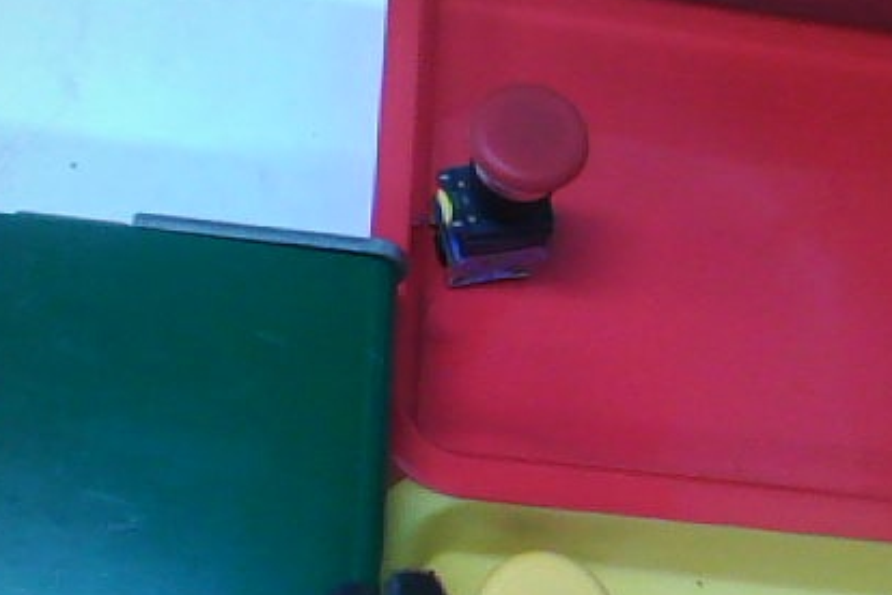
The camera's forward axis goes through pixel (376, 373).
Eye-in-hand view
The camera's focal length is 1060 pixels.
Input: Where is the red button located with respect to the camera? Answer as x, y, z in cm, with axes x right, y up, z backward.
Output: (4.7, 7.2, -32.6)
